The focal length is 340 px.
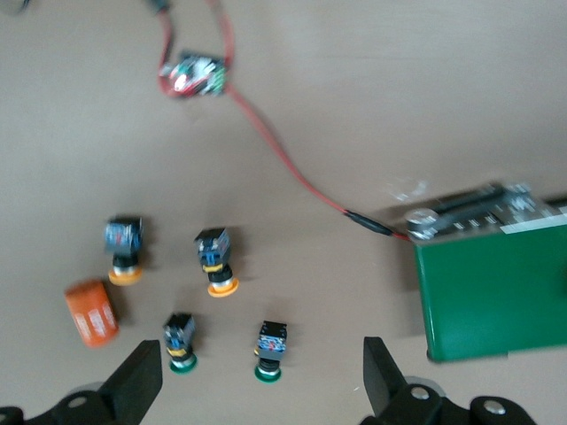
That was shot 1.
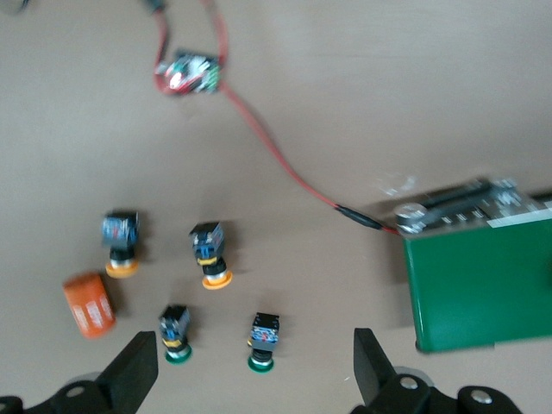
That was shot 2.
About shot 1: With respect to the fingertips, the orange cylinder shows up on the left side of the frame.
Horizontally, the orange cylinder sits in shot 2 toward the left.
